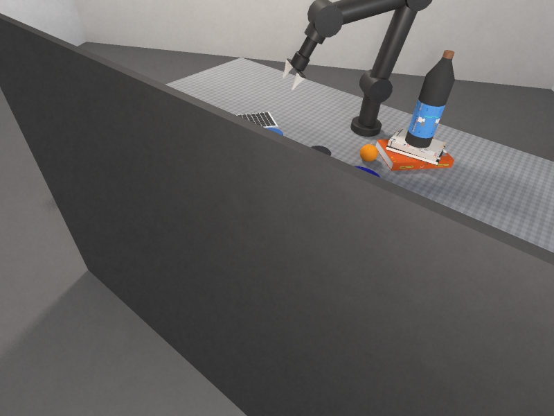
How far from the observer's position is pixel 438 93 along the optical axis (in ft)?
3.63

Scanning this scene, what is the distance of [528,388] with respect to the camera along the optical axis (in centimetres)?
45.2

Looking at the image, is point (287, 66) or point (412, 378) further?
point (287, 66)

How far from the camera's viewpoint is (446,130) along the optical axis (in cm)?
148.3

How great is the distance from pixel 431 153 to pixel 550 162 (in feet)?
1.68

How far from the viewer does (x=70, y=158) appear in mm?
1111

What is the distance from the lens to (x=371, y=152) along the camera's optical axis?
1.23 metres

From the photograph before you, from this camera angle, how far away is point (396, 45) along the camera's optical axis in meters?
1.20

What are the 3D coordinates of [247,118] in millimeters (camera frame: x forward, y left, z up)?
(1440, 120, 366)

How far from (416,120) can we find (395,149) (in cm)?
12.2

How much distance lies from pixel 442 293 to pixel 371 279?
0.336 ft

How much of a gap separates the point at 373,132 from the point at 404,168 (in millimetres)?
232

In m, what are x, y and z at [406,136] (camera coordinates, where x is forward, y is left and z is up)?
(1.268, -0.465, 0.258)

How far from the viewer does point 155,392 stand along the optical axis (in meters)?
1.40

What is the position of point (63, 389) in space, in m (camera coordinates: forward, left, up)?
(1.389, 0.842, -0.713)

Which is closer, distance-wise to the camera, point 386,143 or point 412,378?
point 412,378

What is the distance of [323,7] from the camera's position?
1071mm

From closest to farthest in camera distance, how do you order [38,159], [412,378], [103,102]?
[412,378]
[103,102]
[38,159]

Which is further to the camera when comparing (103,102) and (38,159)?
(38,159)

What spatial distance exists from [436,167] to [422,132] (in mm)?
149

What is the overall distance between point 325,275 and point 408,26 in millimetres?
986

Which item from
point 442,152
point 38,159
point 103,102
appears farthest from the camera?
point 38,159

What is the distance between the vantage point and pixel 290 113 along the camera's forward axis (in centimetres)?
152.8
